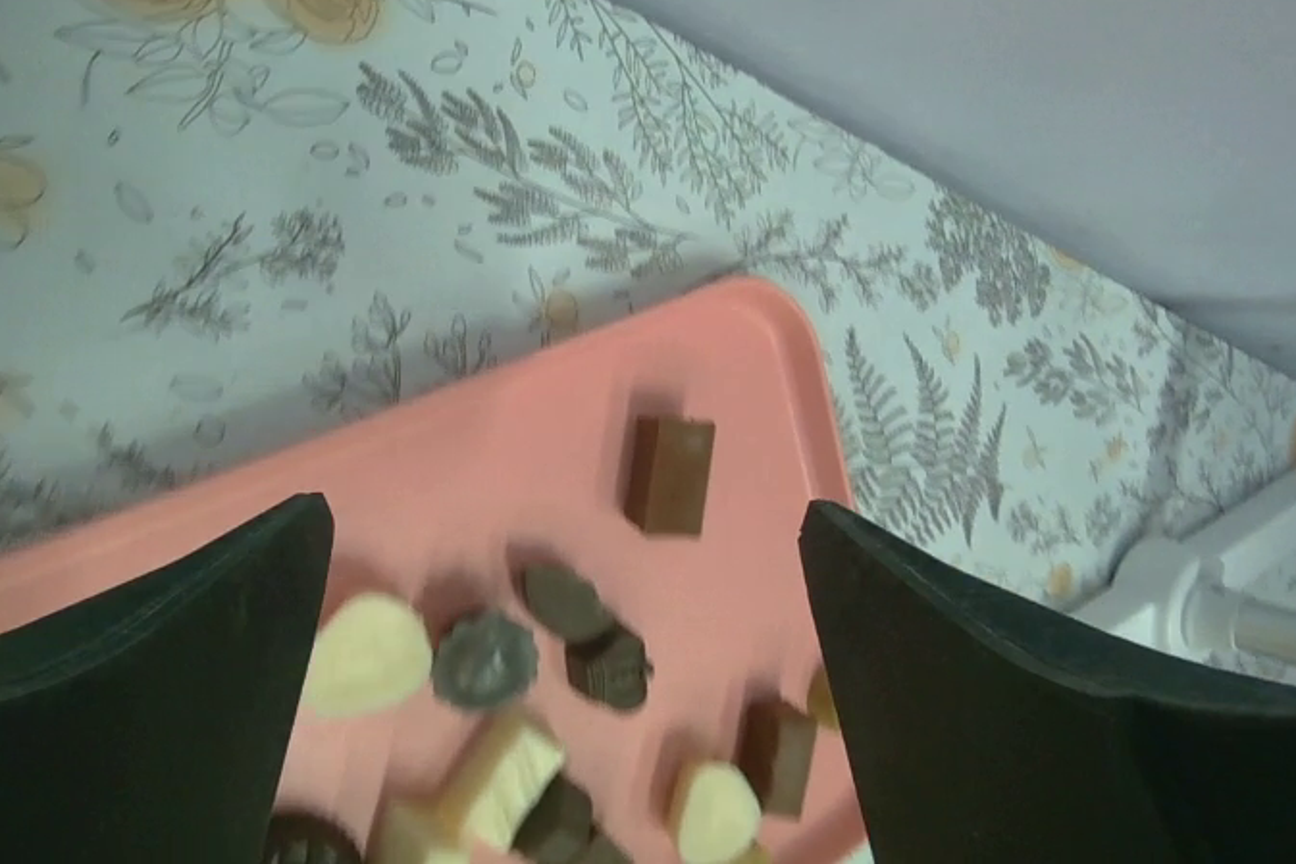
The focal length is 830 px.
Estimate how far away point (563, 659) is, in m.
0.259
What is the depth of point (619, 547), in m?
0.266
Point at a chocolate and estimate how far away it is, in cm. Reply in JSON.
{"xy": [671, 460], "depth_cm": 25.9}
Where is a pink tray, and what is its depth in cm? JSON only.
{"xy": [472, 478], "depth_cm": 24.0}
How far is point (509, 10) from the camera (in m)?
0.237
